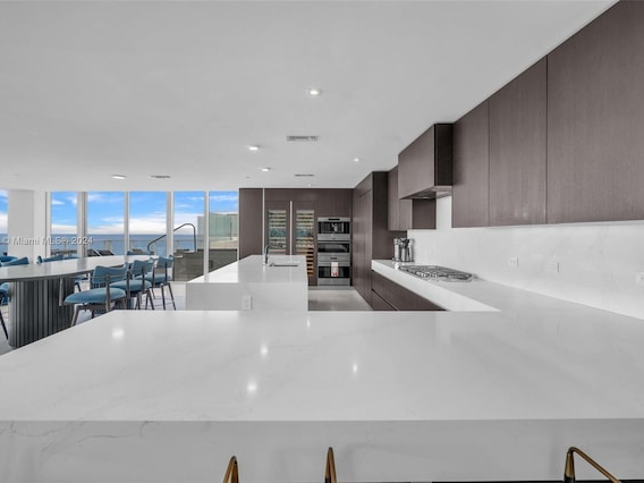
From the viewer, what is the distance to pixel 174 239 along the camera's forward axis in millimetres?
8215

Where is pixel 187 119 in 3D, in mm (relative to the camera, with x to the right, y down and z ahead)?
(-1242, -1123, 3002)

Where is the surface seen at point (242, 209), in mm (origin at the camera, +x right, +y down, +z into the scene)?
(-1884, -757, 7684)

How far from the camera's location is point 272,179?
255 inches

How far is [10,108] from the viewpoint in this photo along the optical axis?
2.67 metres

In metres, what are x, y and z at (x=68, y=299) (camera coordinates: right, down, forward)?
(-2.92, 0.67, 3.70)

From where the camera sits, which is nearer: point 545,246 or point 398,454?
point 398,454

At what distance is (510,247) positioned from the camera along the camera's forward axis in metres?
2.73

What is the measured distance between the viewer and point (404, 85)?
7.59 feet

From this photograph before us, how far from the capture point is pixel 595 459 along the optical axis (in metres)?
0.72

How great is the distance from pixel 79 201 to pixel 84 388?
9345mm

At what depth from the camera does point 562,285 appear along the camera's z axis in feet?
7.12

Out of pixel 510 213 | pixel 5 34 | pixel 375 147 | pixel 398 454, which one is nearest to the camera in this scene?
pixel 398 454

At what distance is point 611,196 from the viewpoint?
1.49 m

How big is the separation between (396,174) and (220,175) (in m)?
3.07

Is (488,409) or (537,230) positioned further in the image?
(537,230)

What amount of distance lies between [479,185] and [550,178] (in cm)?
79

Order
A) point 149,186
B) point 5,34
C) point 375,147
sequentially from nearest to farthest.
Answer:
1. point 5,34
2. point 375,147
3. point 149,186

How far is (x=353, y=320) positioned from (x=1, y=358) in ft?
3.84

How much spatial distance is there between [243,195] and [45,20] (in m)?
6.13

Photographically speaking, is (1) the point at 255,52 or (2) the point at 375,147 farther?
(2) the point at 375,147

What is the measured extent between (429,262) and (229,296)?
2.89 m

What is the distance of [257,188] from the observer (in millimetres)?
7693
